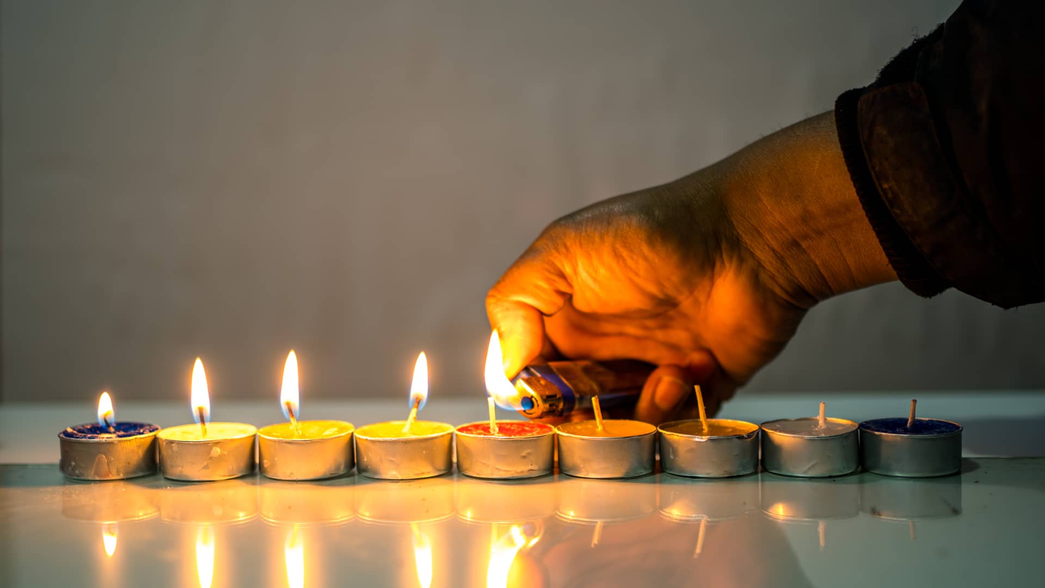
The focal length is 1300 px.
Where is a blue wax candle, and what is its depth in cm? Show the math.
Location: (104, 432)
Opposite edges: (59, 434), (159, 428)
Size in the image = sqrt((159 - 59)^2 + (434 - 428)^2) = 100 px
Physical size: about 3.8 cm
Depth = focal length * physical size / size in the image = 1300 * 3.8 / 100 = 49.4 cm
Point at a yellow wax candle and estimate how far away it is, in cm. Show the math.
Location: (210, 434)
Opposite edges: (157, 434), (257, 430)
Size in the image = sqrt((257 - 157)^2 + (434 - 430)^2) = 100 px
Physical size: about 3.9 cm
Depth = focal length * physical size / size in the image = 1300 * 3.9 / 100 = 50.7 cm
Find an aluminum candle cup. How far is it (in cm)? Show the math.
Location: (910, 447)
Opposite edges: (860, 446), (960, 449)
Size in the image = sqrt((960 - 860)^2 + (449 - 446)^2) = 100 px
Physical size: about 3.6 cm
Depth = focal length * physical size / size in the image = 1300 * 3.6 / 100 = 46.8 cm
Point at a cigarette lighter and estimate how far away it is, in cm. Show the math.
Location: (580, 386)
Opposite edges: (520, 392), (652, 371)
Size in the image = sqrt((652 - 520)^2 + (392 - 371)^2) = 134 px
Physical size: about 5.6 cm
Depth = focal length * physical size / size in the image = 1300 * 5.6 / 134 = 54.3 cm
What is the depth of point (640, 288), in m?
0.59
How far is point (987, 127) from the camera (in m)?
0.43
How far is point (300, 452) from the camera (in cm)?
46.9
